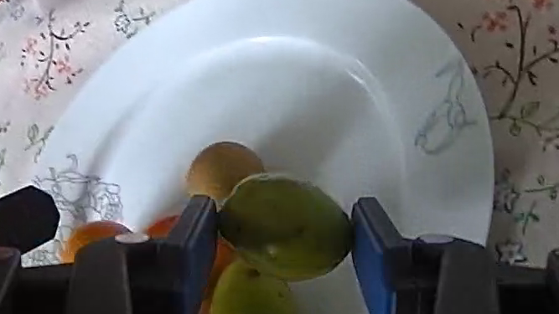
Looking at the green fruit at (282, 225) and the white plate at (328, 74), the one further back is the white plate.
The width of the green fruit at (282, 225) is 1.2 inches.
